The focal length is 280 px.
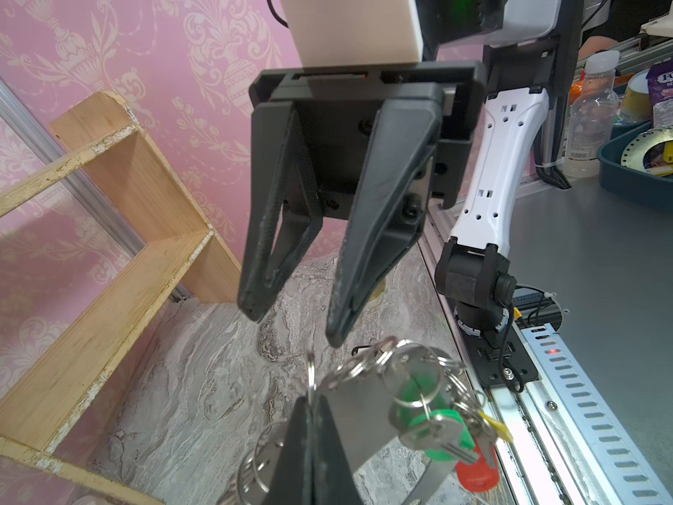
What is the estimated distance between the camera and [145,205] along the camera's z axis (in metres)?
0.55

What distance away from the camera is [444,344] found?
1.533ft

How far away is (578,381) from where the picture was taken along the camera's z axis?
381 mm

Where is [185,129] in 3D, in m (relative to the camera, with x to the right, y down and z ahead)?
(-0.330, -0.249, 0.585)

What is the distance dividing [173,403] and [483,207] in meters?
0.64

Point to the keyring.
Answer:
[311,371]

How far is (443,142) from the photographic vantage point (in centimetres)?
11.9

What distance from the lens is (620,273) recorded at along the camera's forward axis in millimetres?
456

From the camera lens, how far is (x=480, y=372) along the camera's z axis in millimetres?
414

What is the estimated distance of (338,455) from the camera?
0.226ft

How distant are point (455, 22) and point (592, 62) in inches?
20.56

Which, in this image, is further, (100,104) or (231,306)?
(231,306)

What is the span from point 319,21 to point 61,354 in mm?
580

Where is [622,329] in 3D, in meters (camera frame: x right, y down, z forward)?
(0.371, 0.093, 0.406)

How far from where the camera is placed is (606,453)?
1.082ft

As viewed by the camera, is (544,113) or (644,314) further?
(644,314)

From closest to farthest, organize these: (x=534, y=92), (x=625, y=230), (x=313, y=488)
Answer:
(x=313, y=488) → (x=534, y=92) → (x=625, y=230)

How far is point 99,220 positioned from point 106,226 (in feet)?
0.06
